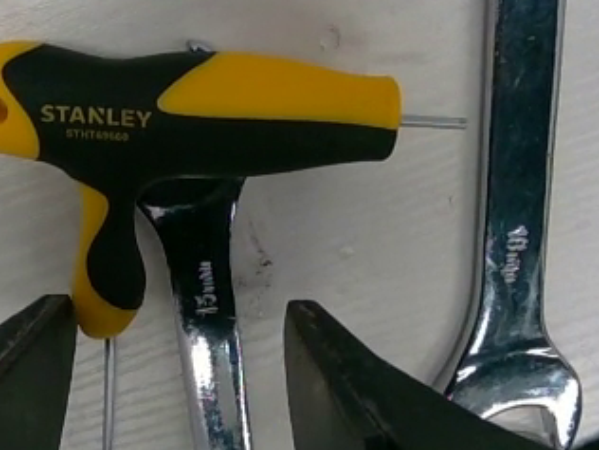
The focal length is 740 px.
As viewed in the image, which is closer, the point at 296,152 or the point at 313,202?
the point at 296,152

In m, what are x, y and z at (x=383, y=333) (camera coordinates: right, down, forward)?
(0.018, 0.024, 0.167)

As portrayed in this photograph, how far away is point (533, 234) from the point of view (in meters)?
0.164

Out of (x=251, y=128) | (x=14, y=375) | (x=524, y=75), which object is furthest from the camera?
(x=524, y=75)

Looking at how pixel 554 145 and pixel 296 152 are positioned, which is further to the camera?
pixel 554 145

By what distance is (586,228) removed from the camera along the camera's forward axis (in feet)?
0.550

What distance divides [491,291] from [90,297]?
8.6 cm

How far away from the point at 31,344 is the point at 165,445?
0.206ft

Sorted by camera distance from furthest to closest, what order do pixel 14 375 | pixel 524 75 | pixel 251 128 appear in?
pixel 524 75
pixel 251 128
pixel 14 375

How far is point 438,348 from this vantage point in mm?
171

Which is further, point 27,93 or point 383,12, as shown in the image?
point 383,12

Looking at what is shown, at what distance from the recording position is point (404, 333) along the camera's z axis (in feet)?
0.552

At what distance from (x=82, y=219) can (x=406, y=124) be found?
0.067 m

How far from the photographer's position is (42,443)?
12.0cm

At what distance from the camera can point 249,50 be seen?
0.461 ft

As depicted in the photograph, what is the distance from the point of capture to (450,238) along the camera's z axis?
0.162 metres

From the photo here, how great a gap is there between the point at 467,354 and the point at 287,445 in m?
0.046

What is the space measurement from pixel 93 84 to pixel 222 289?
0.174 ft

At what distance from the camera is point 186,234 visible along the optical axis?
148 mm

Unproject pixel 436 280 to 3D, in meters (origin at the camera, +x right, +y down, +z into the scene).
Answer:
(0.029, 0.012, 0.165)

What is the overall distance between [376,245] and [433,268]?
14 mm

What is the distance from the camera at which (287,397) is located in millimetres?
167

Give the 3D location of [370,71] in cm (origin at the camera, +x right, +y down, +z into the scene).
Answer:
(1.3, -3.0, 14.7)
